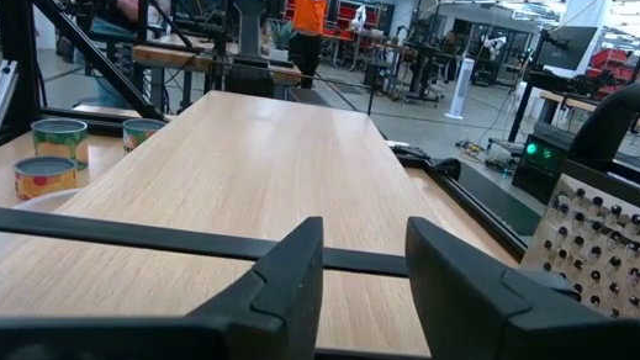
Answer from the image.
Prompt: From the camera, how far is point (279, 171)?
Response: Point (279, 171) lies at roughly 0.28 m from the camera.

Prompt: how far away is point (529, 6) from point (484, 114)
Response: The vector from point (484, 114) to point (529, 6) has a length of 1.27 m.

Prompt: Say which is nearer to the lens: point (529, 6) or point (532, 243).
Response: Between point (529, 6) and point (532, 243), the one closer to the camera is point (532, 243).

